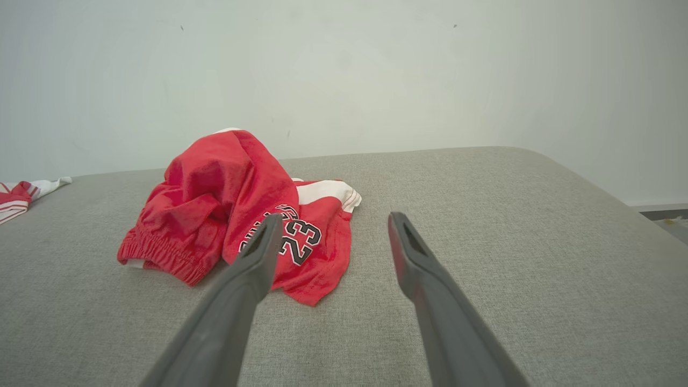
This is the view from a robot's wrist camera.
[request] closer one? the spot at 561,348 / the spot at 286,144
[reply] The spot at 561,348 is closest.
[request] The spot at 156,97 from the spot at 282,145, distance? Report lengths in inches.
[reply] About 12.6 inches apart.
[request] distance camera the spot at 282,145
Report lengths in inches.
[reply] It's roughly 26.7 inches from the lens.
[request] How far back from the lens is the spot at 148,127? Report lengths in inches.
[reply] 25.8 inches.
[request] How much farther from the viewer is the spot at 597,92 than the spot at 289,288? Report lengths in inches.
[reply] I'd say 14.7 inches.
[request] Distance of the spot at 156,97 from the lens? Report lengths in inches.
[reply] Approximately 24.3 inches.
